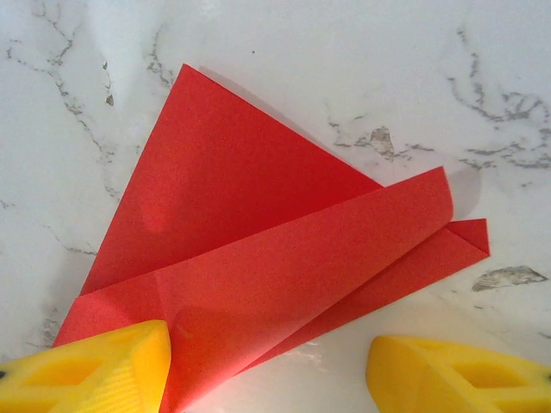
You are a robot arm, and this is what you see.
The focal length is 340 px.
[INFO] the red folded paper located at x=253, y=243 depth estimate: 86 millimetres.
